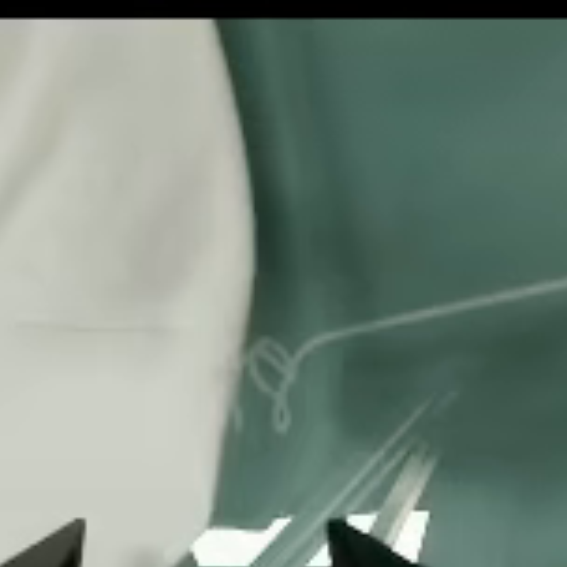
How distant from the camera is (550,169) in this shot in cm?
14.3

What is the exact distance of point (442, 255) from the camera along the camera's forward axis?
0.525ft

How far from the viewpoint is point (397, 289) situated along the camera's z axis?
16.8cm

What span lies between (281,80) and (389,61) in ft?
0.071

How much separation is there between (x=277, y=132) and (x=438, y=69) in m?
0.034

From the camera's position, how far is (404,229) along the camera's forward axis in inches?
6.36

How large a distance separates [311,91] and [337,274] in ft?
0.118

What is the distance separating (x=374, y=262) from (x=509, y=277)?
2.6 centimetres

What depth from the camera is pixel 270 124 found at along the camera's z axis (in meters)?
0.167

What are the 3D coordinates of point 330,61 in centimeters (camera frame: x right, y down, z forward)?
(0.8, -3.8, 15.6)

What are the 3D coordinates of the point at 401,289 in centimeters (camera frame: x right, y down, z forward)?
(2.2, 0.1, 16.8)

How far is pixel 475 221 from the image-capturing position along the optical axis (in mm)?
154

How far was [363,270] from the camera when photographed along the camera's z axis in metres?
0.170

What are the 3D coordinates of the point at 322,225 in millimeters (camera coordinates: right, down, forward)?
(7, -11, 171)

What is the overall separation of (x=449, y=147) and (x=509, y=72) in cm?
1.5

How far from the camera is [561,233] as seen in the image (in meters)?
0.147

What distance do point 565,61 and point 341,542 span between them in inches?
4.00

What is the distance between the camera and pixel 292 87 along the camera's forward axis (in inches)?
6.36
